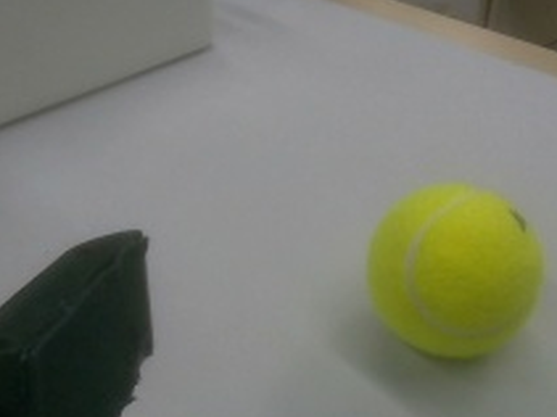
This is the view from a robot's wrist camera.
- Quick check: how far is the bin @ (3, 25) from the ball @ (455, 270)?
- Around 30.2 cm
- Give me the depth of the bin @ (3, 25).
- Around 35.1 cm
- Could you tell me how far apart pixel (320, 333) and pixel (40, 223) really are?
- Around 16.1 cm
